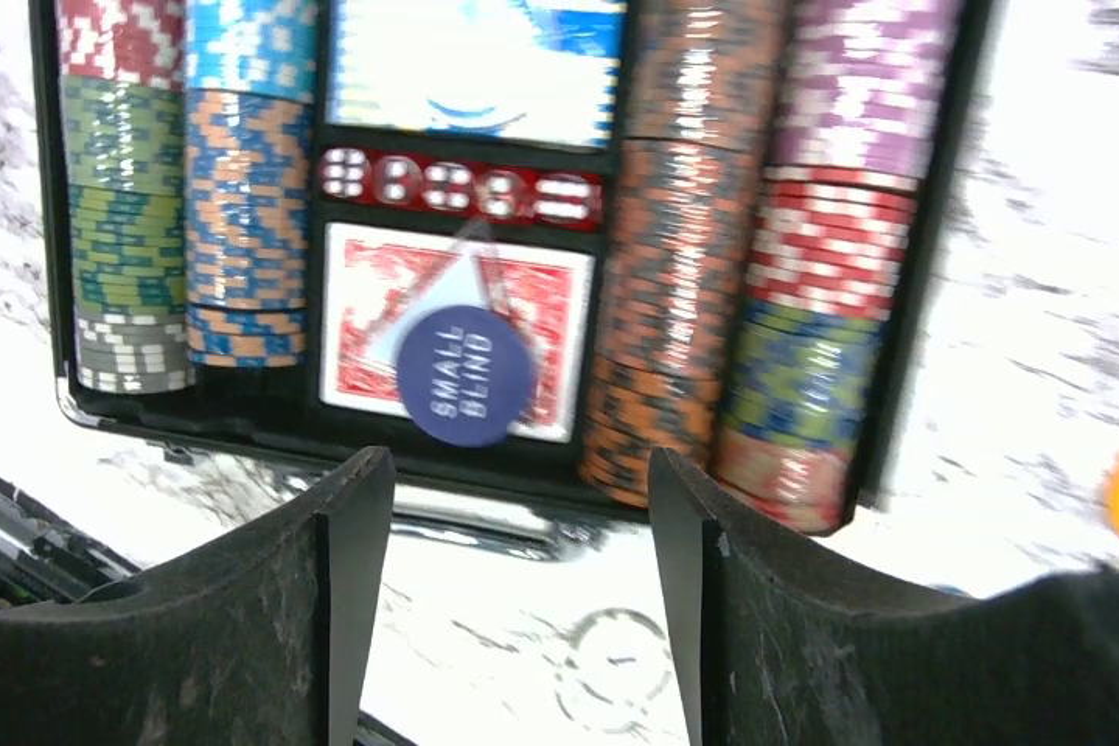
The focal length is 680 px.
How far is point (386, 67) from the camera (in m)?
0.213
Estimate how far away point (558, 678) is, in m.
0.286
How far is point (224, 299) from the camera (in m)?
0.219
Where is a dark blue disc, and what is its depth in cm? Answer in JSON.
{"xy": [463, 353], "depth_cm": 22.1}
